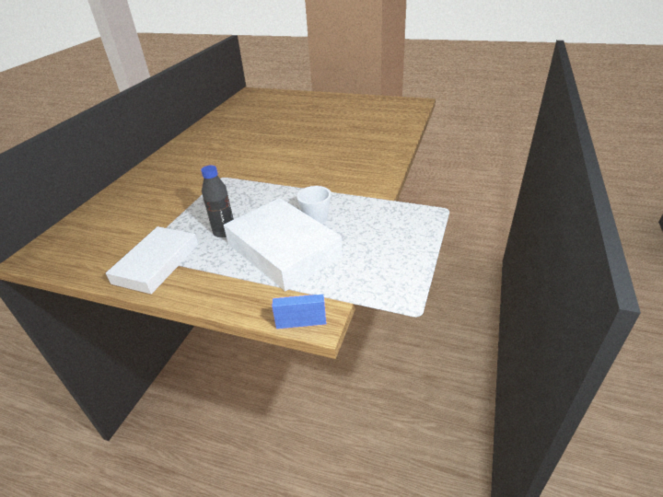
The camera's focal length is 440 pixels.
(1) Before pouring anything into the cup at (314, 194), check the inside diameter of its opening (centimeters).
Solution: approx. 6.3 cm
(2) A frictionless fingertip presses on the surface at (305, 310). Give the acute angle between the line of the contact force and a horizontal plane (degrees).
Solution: approx. 0°
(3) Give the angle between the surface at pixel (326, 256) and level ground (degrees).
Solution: approx. 90°
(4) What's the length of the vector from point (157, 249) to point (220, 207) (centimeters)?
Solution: approx. 14.9 cm
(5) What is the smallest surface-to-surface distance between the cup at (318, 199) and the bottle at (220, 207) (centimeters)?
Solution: approx. 14.0 cm
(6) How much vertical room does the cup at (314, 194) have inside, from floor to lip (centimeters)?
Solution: approx. 6.0 cm
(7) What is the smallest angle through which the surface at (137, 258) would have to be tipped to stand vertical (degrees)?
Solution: approx. 90°
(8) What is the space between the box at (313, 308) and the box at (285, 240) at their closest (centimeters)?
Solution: approx. 6.8 cm
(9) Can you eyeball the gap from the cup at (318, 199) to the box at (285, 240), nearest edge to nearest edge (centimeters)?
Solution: approx. 1.4 cm
